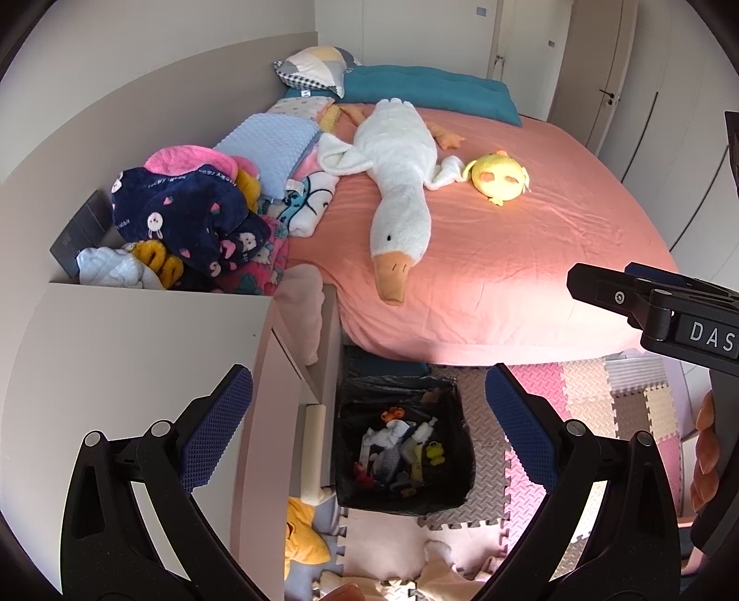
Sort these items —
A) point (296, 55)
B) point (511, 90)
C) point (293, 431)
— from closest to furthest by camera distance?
point (293, 431)
point (296, 55)
point (511, 90)

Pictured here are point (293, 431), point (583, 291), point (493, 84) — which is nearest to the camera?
point (583, 291)

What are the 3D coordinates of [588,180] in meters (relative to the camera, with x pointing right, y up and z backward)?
(1.053, 0.550, -1.000)

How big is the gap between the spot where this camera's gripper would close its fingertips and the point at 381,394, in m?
0.699

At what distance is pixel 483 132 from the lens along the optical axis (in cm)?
119.3

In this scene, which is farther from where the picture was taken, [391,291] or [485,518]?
[485,518]

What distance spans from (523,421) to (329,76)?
1670mm

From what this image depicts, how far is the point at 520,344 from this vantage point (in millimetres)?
818

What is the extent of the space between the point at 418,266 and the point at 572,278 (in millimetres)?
541

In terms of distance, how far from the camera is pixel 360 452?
2.523 ft

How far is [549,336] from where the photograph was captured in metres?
0.772

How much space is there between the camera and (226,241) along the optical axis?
436mm

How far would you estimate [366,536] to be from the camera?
0.638 meters

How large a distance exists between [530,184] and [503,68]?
10.484 feet

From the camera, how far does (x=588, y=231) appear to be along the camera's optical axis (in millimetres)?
773

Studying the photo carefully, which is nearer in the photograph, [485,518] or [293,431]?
[293,431]

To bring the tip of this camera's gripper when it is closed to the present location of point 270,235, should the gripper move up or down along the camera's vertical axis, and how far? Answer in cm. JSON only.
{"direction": "up", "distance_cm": 15.0}

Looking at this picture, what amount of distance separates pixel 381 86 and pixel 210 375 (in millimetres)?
1648

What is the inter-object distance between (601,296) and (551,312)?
2.375 ft

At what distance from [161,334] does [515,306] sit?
0.750 metres

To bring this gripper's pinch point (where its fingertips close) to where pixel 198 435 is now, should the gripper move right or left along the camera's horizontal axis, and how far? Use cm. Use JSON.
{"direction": "left", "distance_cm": 5.0}

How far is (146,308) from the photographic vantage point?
9.18 inches

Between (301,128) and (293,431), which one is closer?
(293,431)

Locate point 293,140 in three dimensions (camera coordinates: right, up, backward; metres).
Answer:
(-0.229, 0.456, -0.737)

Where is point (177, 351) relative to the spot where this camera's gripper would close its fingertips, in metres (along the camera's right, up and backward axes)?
(-0.173, -0.017, -0.079)

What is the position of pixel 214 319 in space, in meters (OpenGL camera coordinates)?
(-0.142, -0.023, -0.230)

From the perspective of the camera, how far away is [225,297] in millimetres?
245
